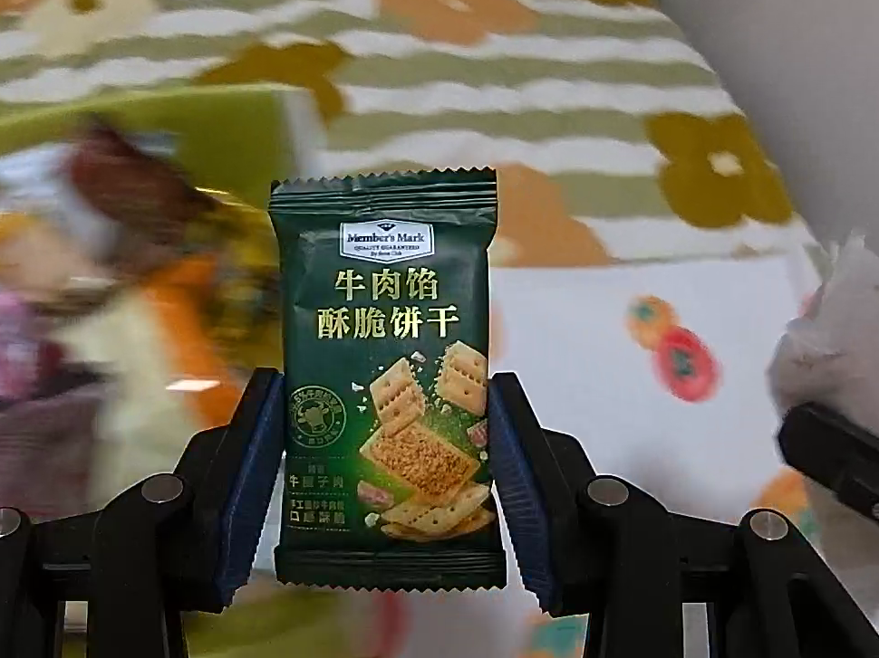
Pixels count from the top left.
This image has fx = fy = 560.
**Question:** width check, the dark green cracker packet vs 10 centimeters: is it wider
(Y/N)
**Answer:** N

**Question:** i need the depth for the dark green cracker packet
[centimetres]
**Answer:** 12.7

